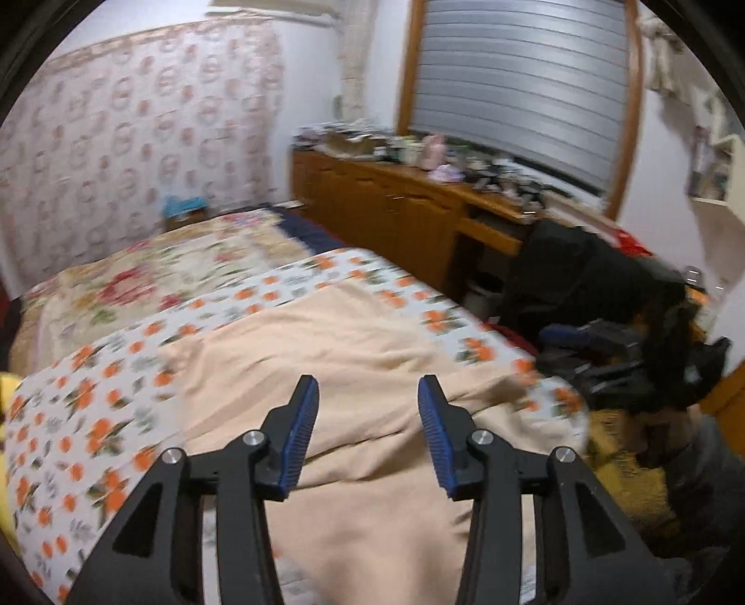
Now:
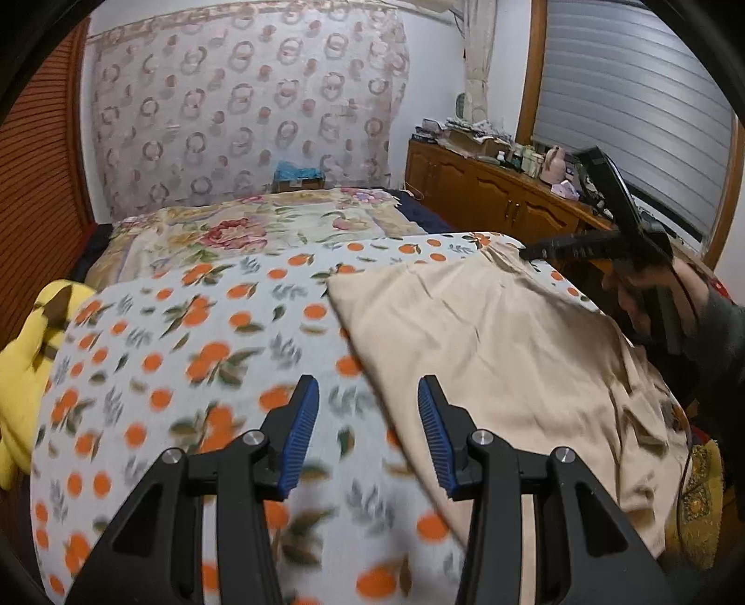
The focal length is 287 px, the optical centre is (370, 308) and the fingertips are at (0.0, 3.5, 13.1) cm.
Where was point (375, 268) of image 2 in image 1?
[211, 324]
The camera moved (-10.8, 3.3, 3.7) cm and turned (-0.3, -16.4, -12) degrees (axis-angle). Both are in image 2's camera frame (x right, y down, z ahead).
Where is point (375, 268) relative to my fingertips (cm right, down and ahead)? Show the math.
In image 1: (211, 324)
Lens distortion: too large to triangulate
Depth by eye ≈ 32.5 cm
Right of the camera = (x − centre x) × depth / focal length = (375 − 370) × 32.5 / 287 = 0.6 cm
Down from the camera = (y − centre y) × depth / focal length = (268 − 308) × 32.5 / 287 = -4.5 cm
Offset = (right, down, depth) − fingertips = (0.6, -4.5, 32.5) − (0.0, 3.5, 13.1) = (0.6, -8.0, 19.4) cm
Is that point where the fingertips would close? no
